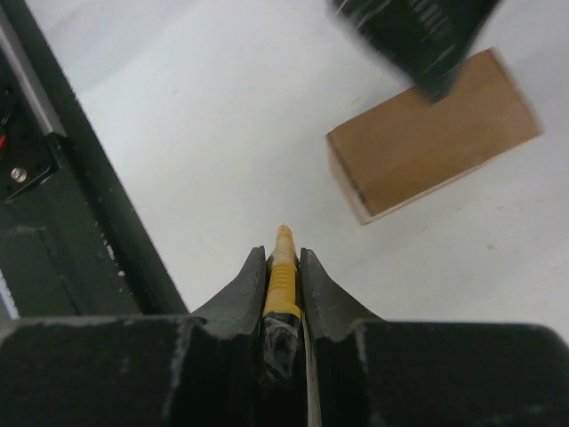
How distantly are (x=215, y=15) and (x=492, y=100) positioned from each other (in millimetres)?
284

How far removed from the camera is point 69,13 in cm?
38.7

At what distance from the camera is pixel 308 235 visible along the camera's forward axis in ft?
1.035

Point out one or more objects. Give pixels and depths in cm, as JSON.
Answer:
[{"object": "slim yellow-and-black utility knife", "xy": [282, 280], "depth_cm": 10.4}, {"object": "express box", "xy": [427, 147], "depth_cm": 20.7}, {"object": "blurred dark block", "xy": [418, 40], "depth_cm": 14.8}]

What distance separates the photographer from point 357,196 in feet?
0.701

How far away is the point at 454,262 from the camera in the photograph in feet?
0.955

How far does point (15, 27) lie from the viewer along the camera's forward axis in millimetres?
399

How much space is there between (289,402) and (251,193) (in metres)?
0.262

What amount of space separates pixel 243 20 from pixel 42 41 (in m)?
0.237

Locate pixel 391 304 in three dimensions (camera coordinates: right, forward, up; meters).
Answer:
(0.088, 0.296, -0.076)

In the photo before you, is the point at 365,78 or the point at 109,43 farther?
the point at 109,43

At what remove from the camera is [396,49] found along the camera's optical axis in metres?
0.151

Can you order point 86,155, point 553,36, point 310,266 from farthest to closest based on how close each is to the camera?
point 86,155 > point 553,36 > point 310,266

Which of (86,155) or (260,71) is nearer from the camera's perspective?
(260,71)

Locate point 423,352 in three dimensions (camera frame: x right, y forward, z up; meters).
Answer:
(0.013, 0.033, -0.013)

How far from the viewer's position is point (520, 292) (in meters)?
0.280

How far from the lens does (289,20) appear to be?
1.118ft

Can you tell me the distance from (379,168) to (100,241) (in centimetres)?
28.7
